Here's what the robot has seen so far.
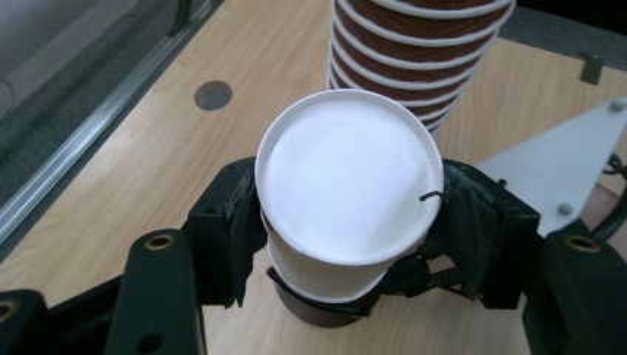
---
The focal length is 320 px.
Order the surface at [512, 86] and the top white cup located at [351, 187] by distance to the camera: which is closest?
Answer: the top white cup located at [351, 187]
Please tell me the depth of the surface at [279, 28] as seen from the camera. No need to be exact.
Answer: 18 inches
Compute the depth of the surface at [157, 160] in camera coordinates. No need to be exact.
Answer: 15 inches
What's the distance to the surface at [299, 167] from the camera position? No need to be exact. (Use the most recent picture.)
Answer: 3 inches
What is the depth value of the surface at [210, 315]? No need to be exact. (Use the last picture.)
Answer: 12 inches
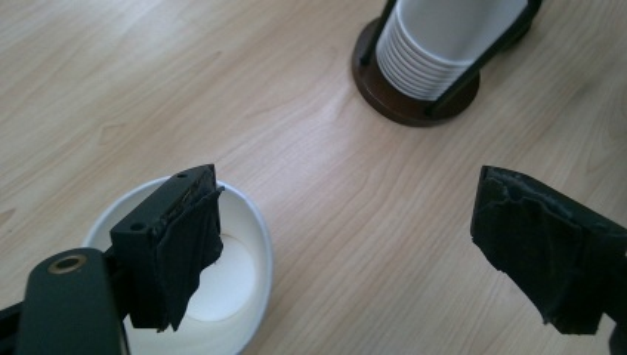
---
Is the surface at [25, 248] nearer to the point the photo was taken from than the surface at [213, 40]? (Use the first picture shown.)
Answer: yes
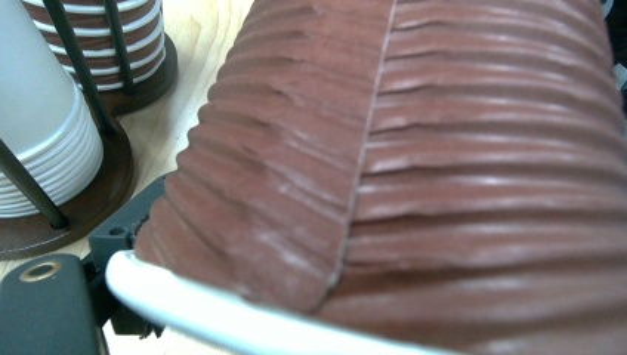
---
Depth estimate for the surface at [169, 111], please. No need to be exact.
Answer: 10 inches
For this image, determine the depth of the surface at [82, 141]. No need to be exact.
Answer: 7 inches
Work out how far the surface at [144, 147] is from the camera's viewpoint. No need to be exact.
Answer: 9 inches
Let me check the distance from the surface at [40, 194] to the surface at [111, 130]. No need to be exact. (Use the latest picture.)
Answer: 3 inches
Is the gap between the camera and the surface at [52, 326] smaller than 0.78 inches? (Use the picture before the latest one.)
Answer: no
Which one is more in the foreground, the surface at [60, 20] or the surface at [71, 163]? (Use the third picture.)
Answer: the surface at [60, 20]
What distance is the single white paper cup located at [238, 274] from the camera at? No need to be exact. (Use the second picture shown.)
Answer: 8 inches
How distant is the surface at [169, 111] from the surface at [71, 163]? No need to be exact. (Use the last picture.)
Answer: 4 inches
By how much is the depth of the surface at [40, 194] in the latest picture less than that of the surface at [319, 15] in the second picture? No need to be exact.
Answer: 5 inches
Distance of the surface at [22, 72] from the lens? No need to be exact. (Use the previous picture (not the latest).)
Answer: 9 inches
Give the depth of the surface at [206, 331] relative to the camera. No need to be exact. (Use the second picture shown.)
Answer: 7 inches
